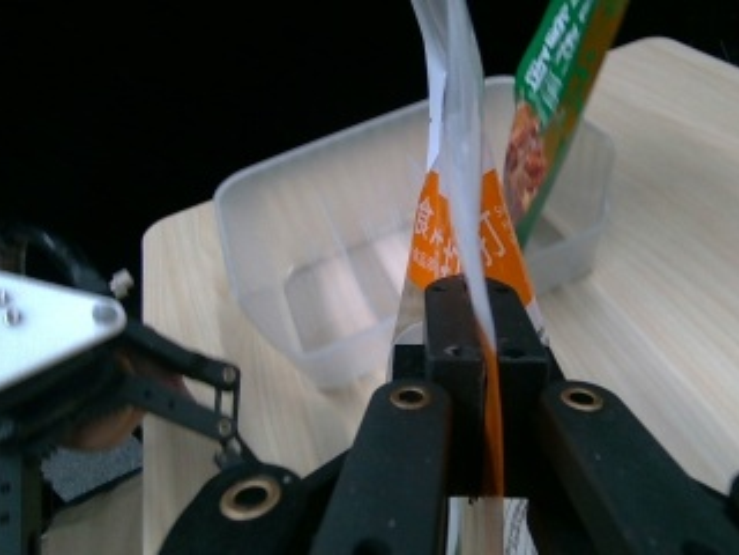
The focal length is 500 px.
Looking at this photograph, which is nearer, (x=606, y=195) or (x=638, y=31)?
(x=606, y=195)

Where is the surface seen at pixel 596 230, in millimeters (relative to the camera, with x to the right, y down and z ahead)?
(141, -30, 300)

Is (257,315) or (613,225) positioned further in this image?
(613,225)

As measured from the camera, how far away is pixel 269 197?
368 mm

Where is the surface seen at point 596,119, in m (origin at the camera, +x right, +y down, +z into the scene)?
(0.219, -0.153, 0.465)

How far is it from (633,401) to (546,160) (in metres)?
0.144

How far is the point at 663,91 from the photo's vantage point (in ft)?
1.544

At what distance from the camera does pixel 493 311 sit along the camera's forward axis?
0.089 metres

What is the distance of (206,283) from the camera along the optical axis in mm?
433

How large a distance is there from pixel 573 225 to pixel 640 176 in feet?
0.323

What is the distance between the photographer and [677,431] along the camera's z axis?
0.830ft

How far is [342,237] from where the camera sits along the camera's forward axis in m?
0.410

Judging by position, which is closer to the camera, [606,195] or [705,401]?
[705,401]

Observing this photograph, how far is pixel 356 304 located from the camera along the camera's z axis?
37.5 centimetres

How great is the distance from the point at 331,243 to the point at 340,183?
0.053 m

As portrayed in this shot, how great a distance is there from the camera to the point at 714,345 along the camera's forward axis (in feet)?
0.917

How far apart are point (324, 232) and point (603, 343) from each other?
0.221m
